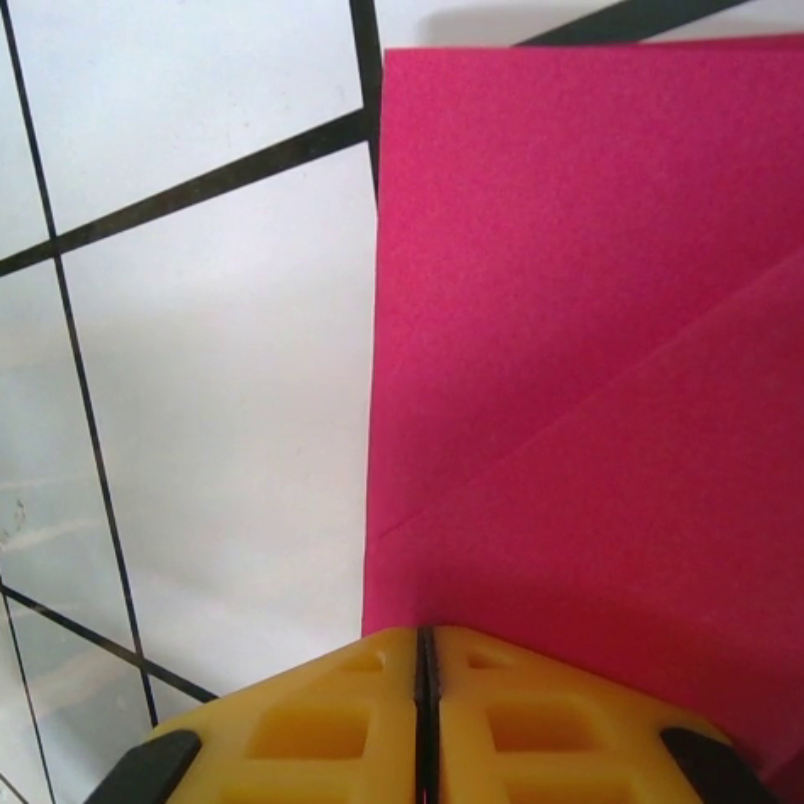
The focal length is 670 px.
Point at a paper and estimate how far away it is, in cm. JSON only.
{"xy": [670, 340], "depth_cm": 6.0}
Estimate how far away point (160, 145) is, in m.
0.113
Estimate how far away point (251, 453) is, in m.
0.114
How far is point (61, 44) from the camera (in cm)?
12.8
